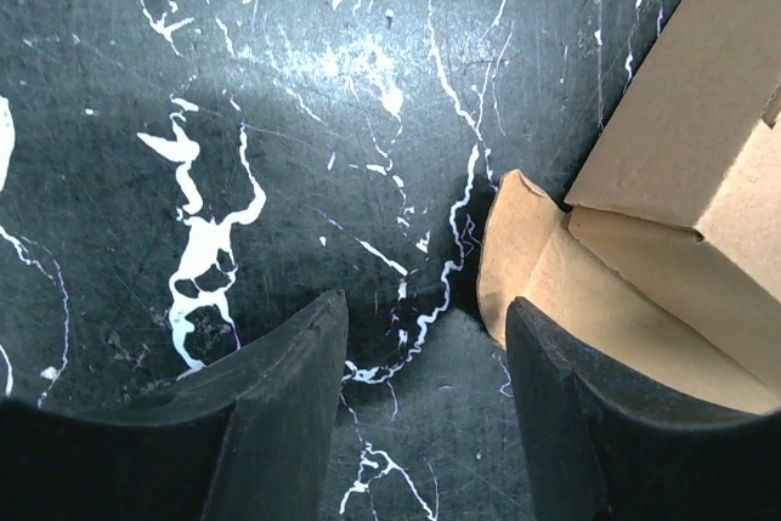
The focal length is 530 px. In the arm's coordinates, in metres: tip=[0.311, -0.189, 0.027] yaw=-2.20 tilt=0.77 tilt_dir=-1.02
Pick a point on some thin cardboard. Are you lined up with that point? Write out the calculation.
Thin cardboard: at (762, 197)
Going straight down, the gripper lands at: (413, 297)
Gap right in the image ≈ 0.070 m
Gap up in the image ≈ 0.033 m
Image right, in the arm's axes = (cos(yaw), sin(yaw)) = (cos(-2.20), sin(-2.20)) = (-0.589, -0.808)
Image up, in the arm's axes = (-sin(yaw), cos(yaw)) = (0.808, -0.589)
Move = gap right × image right + gap up × image up = 0.070 × (-0.589, -0.808) + 0.033 × (0.808, -0.589) = (-0.015, -0.076) m
Target = tip + move = (0.311, -0.189) + (-0.015, -0.076) = (0.296, -0.265) m
Length of the move = √((-0.015)² + (-0.076)²) = 0.077 m
Lined up (within 0.02 m)? 0.077 ≥ 0.02, so no
